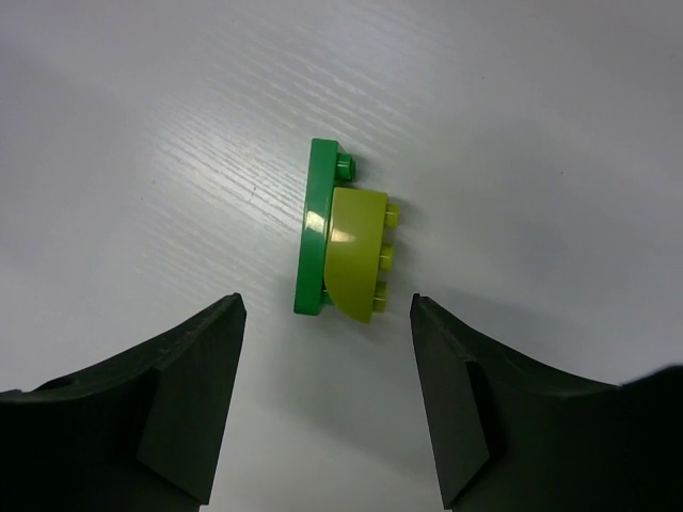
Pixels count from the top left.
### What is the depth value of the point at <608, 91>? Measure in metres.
0.161 m

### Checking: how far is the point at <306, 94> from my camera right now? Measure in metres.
0.175 m

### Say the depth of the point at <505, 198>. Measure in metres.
0.170 m

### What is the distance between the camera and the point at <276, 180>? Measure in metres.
0.181 m

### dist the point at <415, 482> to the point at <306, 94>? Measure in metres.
0.178 m

